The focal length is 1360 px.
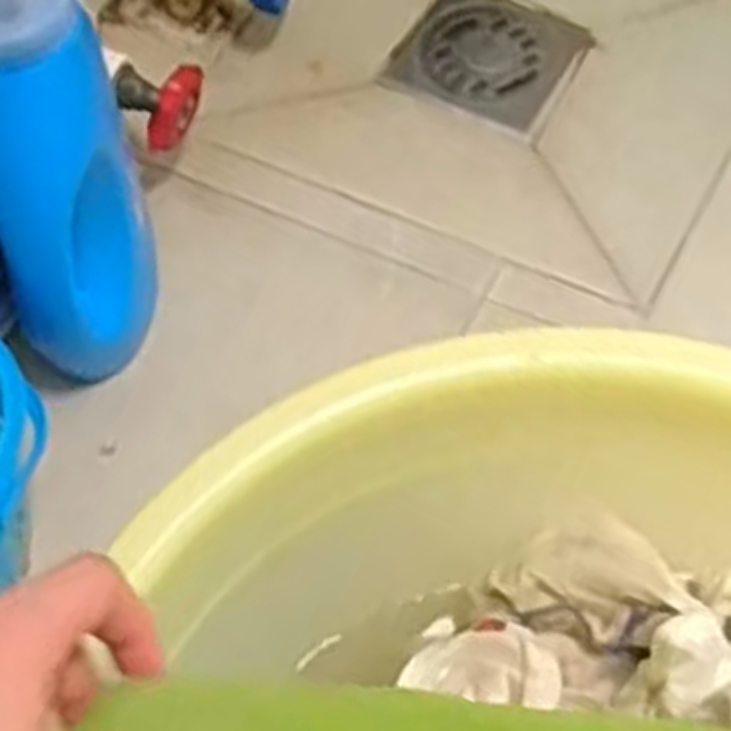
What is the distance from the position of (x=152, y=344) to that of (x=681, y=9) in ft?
1.318

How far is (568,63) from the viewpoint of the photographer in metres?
0.845

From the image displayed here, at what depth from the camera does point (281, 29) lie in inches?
33.70

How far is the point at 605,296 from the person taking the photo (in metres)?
0.741

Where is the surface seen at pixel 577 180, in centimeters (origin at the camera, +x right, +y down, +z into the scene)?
(12.2, -10.7, 79.2)

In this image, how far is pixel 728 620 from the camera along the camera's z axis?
552 mm

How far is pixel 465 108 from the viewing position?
827mm

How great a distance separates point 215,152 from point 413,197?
0.119 m

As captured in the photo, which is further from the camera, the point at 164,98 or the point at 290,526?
the point at 164,98

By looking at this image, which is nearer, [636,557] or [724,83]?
[636,557]

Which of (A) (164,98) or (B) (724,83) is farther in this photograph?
(B) (724,83)

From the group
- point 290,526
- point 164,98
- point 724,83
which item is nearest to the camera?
point 290,526

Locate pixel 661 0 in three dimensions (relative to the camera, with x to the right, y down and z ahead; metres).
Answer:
(0.186, -0.230, 0.867)

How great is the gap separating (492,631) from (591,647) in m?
0.052

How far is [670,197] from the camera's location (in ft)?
2.559

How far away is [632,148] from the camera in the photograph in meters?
0.804

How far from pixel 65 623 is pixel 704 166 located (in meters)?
0.540

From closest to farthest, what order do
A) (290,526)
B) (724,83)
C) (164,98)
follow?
(290,526), (164,98), (724,83)

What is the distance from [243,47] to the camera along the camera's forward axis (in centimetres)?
84.5

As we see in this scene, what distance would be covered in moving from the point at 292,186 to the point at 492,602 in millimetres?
309

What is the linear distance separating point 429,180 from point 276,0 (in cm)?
13.8

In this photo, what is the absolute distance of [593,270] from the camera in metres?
0.751

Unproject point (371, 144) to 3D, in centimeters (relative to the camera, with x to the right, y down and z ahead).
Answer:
(0.3, -13.1, 80.8)
